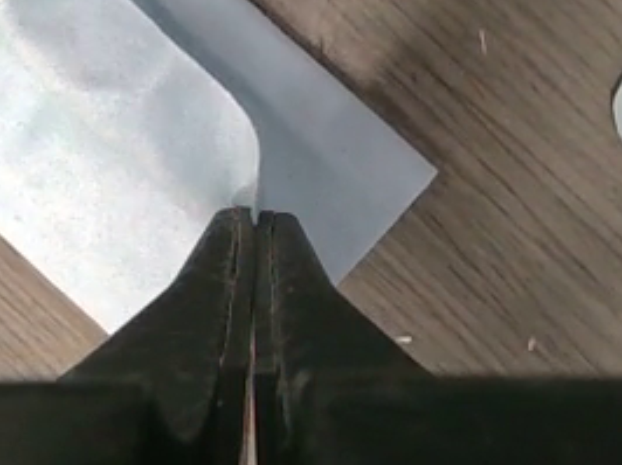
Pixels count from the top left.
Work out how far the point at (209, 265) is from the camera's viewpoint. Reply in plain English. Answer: Around 0.116 m.
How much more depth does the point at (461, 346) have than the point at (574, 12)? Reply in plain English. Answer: 0.025 m, approximately.
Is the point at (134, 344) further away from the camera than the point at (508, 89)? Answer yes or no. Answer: no
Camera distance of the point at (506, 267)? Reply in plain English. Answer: Its depth is about 0.172 m.
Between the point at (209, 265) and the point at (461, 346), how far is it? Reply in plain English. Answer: 0.077 m
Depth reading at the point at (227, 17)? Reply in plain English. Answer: Estimated at 0.165 m.
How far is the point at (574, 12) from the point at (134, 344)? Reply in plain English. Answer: Straight line: 0.100 m.
